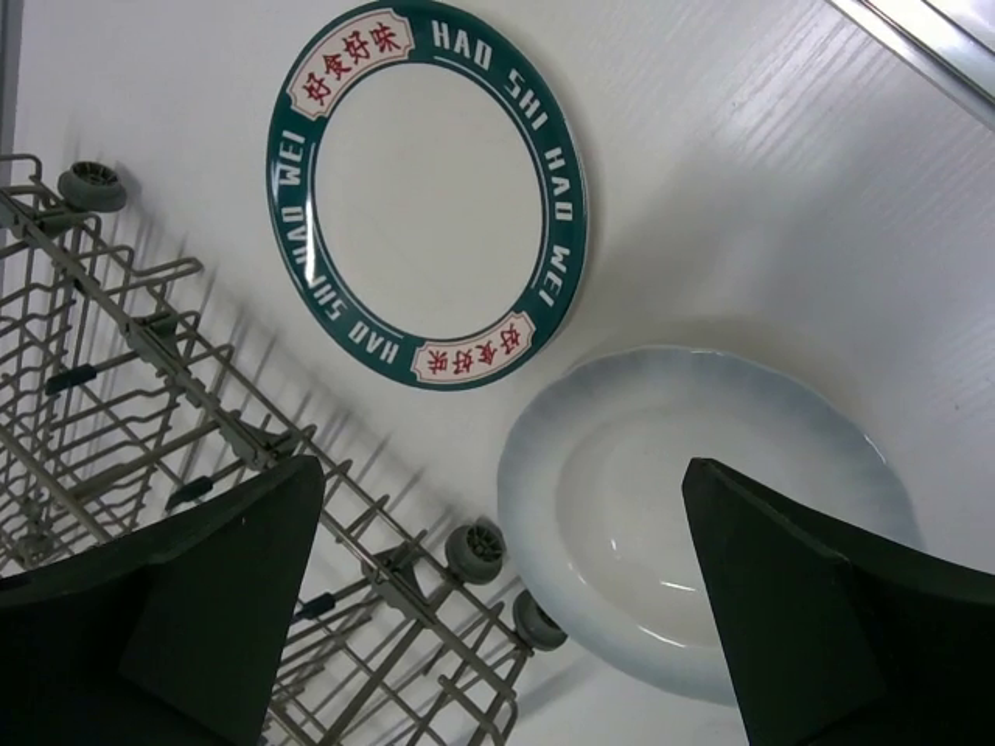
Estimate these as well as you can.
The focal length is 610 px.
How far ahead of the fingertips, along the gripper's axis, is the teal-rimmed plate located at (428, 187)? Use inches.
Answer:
7.3in
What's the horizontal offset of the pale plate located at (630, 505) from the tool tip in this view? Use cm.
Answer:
right: 6.5cm
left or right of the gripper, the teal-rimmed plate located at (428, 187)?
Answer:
left
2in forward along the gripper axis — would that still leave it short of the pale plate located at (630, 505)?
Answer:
yes
